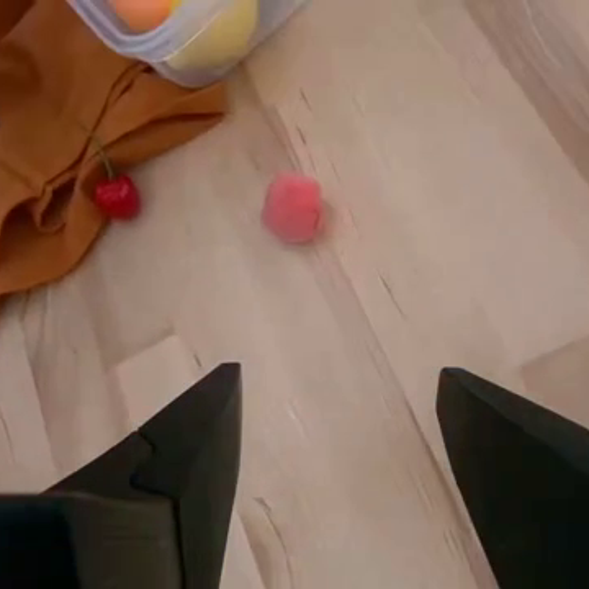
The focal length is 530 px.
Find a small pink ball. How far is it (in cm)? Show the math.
Location: (295, 208)
Edges: (288, 244), (302, 175)
Size in pixels = √((302 − 288)² + (244 − 175)²) = 70 px
Actual size ≈ 3.3 cm
Depth = focal length × actual size / size in pixels = 530 × 3.3 / 70 = 25.0 cm
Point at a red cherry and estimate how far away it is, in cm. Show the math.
Location: (116, 198)
Edges: (94, 197), (139, 197)
Size in pixels = 139 − 94 = 45 px
Actual size ≈ 2.4 cm
Depth = focal length × actual size / size in pixels = 530 × 2.4 / 45 = 28.3 cm
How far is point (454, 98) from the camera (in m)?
0.26
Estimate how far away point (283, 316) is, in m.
0.26
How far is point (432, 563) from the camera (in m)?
0.22
